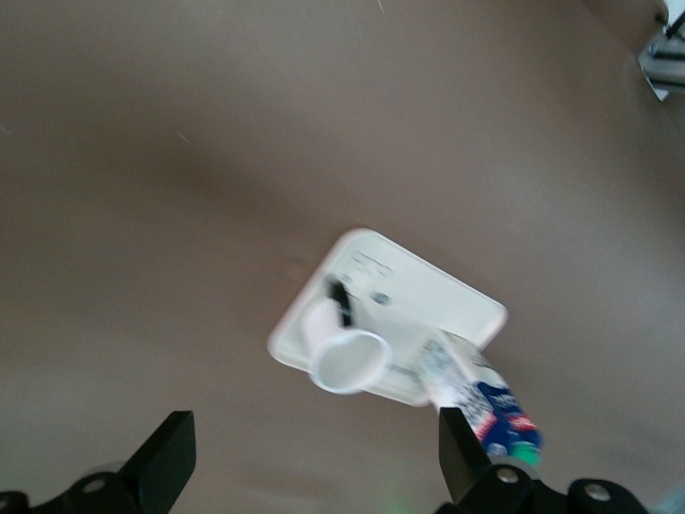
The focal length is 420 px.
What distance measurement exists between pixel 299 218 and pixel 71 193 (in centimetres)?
22.5

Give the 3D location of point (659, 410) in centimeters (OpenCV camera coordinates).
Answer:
(72.7, 34.5, 95.2)

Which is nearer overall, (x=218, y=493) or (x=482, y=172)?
(x=482, y=172)

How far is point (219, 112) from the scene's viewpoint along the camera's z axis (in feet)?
1.295

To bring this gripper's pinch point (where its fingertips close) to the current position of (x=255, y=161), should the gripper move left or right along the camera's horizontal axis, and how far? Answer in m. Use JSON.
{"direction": "left", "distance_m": 0.083}

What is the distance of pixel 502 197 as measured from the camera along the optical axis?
53.2cm

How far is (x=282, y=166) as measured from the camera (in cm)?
43.6

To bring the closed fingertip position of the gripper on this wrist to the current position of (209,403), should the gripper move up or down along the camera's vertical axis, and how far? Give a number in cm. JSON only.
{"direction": "down", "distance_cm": 13.4}

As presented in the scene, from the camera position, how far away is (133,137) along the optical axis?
1.262 feet

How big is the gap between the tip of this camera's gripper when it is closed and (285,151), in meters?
0.323

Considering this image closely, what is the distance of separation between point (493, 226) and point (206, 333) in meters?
0.397

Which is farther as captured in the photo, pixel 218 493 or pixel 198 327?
pixel 218 493

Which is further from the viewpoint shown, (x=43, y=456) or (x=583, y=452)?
(x=583, y=452)

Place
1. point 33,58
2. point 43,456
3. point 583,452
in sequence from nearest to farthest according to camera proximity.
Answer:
1. point 33,58
2. point 43,456
3. point 583,452

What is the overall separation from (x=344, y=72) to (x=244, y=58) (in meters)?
0.095

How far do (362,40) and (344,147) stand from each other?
10.4 cm

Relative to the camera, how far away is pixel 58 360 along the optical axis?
0.480 metres

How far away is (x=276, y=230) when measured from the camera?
0.472 m

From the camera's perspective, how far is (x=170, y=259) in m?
0.455

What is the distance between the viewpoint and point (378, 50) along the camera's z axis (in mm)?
404

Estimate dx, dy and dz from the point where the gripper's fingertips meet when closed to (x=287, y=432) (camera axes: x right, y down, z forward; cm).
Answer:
(-8.1, 20.5, 48.3)

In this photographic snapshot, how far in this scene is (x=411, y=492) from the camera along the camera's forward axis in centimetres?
84.0

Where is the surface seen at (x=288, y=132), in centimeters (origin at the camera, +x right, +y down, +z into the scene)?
(-5.8, -13.1, 42.0)

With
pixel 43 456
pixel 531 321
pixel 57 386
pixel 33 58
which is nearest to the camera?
pixel 33 58

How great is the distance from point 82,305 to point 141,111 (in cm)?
22.6

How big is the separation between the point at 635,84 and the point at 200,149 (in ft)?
1.679

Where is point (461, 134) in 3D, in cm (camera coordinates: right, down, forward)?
(13.2, -14.5, 47.3)
